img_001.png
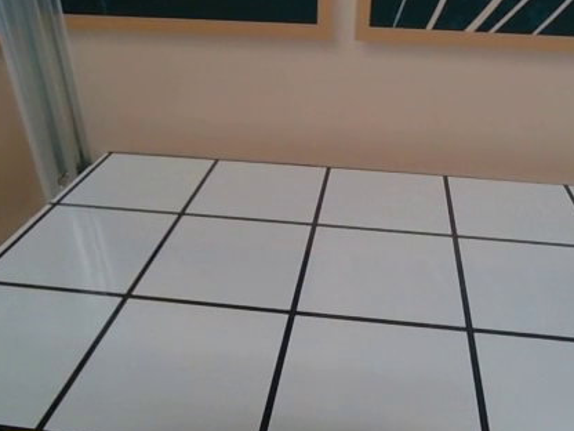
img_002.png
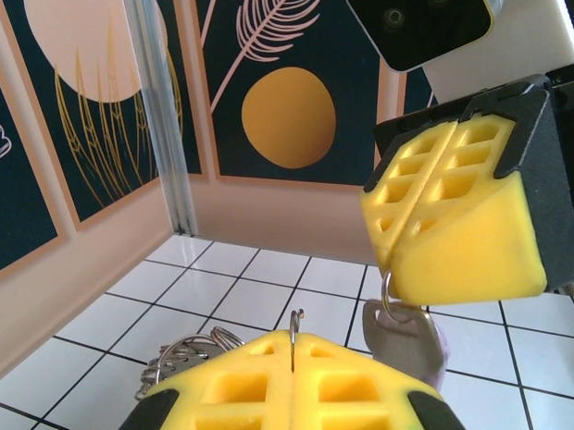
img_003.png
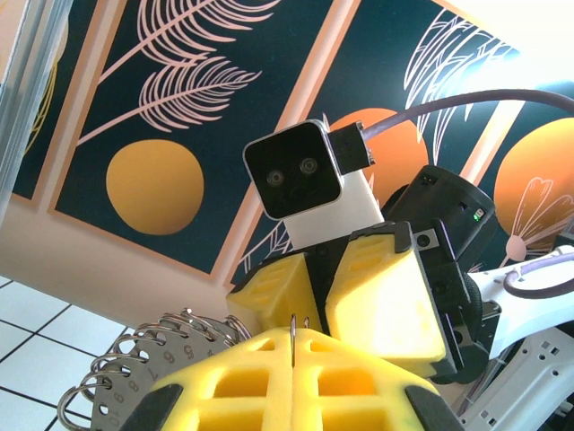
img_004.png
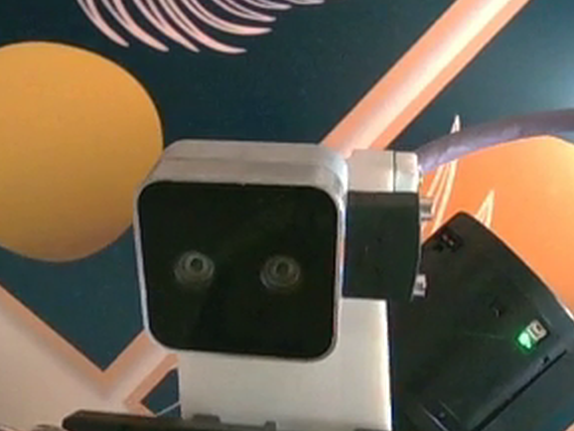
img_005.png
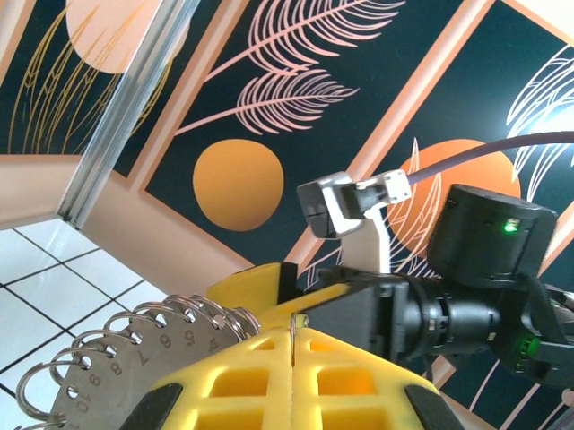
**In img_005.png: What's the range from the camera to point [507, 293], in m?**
Its depth is about 0.254 m.

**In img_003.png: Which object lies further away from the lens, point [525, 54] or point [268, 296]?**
Point [525, 54].

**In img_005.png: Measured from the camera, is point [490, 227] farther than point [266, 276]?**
no

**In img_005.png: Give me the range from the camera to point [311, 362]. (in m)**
Approximately 0.072 m.

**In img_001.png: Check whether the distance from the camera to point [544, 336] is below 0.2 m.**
no

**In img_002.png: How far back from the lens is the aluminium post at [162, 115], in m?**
0.709 m or so.

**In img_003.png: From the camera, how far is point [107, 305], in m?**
It's 0.661 m away.

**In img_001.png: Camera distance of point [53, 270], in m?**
That's 0.350 m.

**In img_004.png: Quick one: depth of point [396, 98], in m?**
I'd estimate 0.657 m.

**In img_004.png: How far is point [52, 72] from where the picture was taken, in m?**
I'd say 0.628 m.

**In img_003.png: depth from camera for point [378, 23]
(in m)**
0.604 m, roughly.

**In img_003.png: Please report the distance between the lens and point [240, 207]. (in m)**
The camera is 0.665 m from point [240, 207].

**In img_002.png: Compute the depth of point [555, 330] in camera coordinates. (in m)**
About 0.485 m.

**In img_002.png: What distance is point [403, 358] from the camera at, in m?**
0.109 m.

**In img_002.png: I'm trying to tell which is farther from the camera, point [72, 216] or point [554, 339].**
Point [72, 216] is the farther one.

